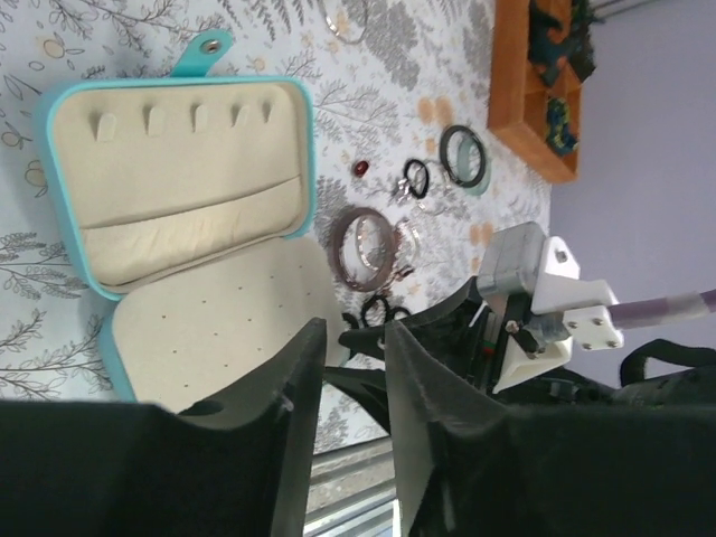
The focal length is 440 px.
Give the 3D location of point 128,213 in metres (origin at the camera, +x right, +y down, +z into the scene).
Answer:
(-0.124, -0.033, 0.231)

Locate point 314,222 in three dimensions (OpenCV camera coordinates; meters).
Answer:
(-0.038, -0.044, 0.366)

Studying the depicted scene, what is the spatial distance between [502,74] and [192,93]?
1.592 ft

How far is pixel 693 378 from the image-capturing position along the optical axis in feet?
0.589

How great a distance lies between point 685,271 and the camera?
71.3 centimetres

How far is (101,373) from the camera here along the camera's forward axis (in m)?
0.247

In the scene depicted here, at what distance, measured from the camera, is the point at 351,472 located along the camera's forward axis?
0.405 metres

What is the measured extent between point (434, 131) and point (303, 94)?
23.4 centimetres

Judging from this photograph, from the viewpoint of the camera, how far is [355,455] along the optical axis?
41.0cm

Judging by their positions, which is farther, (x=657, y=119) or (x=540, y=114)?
(x=657, y=119)

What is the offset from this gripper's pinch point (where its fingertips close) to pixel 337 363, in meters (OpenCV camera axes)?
(-0.014, 0.050, 0.189)

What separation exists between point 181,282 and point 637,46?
914mm

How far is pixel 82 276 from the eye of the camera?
0.218m

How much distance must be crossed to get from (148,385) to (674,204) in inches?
32.95

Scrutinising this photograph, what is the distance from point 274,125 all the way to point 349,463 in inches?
11.86

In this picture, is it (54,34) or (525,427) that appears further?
(54,34)

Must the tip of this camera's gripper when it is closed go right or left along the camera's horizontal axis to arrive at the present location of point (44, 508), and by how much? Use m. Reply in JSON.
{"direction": "left", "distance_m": 0.018}

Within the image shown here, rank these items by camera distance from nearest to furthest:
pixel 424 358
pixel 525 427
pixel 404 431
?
pixel 525 427 < pixel 404 431 < pixel 424 358

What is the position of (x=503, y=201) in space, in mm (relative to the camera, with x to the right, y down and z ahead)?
(215, -108, 647)

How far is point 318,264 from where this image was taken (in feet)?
1.057

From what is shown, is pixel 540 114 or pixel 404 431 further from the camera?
pixel 540 114

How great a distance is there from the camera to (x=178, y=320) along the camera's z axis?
247 mm

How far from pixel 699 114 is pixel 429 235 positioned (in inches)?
22.90

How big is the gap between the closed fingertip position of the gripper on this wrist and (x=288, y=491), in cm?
7.6

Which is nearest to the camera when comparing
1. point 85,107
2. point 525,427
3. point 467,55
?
point 525,427

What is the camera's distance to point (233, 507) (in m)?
0.056

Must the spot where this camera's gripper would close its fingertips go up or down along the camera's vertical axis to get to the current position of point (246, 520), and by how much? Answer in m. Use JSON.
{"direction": "down", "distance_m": 0.017}
